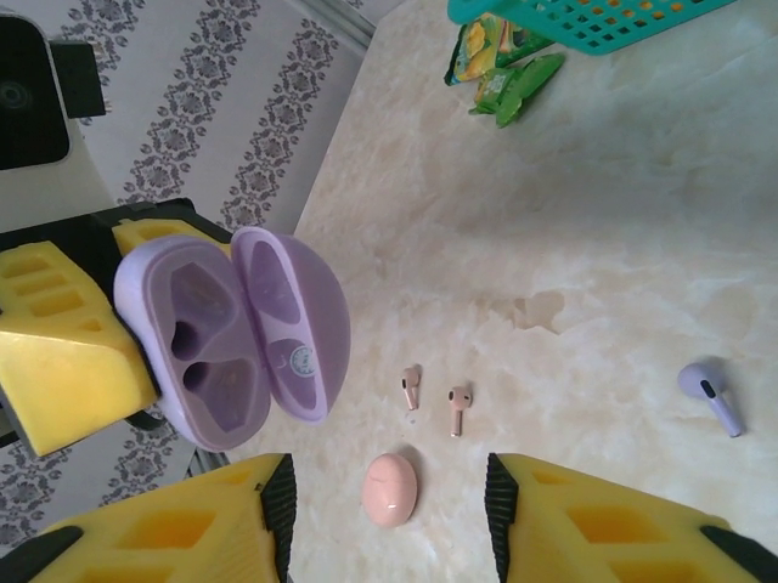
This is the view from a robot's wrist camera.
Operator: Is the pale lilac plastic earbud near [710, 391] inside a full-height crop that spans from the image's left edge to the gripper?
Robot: no
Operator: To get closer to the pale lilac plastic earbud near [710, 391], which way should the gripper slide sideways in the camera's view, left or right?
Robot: right
